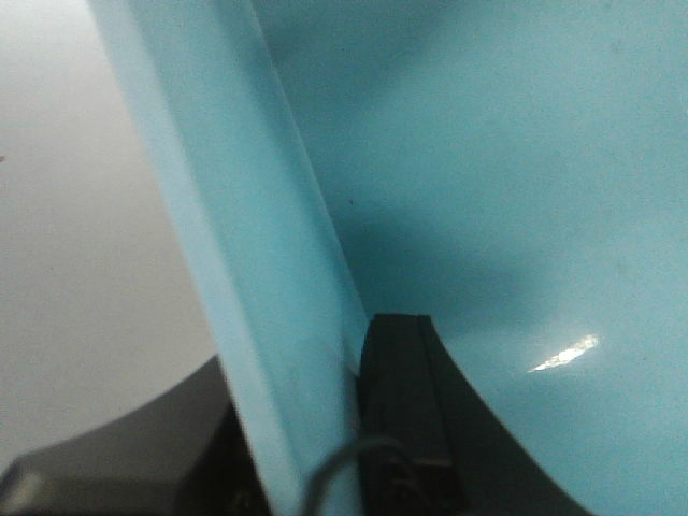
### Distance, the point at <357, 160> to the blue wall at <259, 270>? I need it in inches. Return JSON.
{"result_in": 3.5}

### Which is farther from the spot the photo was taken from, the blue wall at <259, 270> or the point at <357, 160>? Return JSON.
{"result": "point at <357, 160>"}

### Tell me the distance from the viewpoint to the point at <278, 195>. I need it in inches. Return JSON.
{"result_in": 4.3}

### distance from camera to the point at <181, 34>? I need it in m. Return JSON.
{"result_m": 0.078}

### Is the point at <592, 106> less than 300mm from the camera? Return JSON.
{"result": true}

